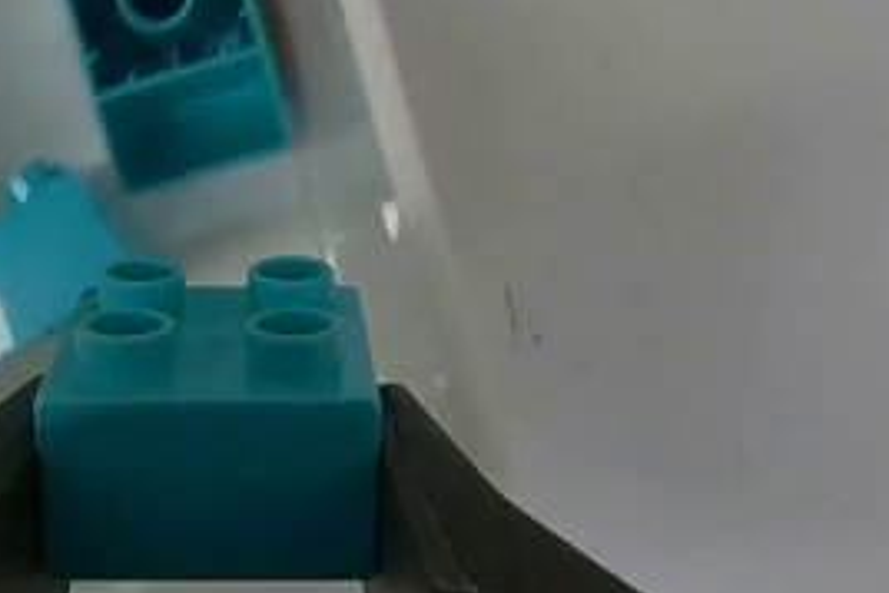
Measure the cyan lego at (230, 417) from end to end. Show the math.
True span ≈ 3.2 cm
Edges: (38, 417), (379, 417)
Apparent span = 379 − 38 = 341 px
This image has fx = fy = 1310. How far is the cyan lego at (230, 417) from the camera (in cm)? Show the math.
Distance from the camera = focal length × true span ÷ apparent span = 1310 × 3.2 ÷ 341 = 12.3 cm
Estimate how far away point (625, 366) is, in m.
0.27
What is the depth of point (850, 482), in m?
0.27
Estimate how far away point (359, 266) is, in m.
0.24
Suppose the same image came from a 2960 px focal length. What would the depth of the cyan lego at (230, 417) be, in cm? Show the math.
Distance from the camera = focal length × true span ÷ apparent span = 2960 × 3.2 ÷ 341 = 27.8 cm
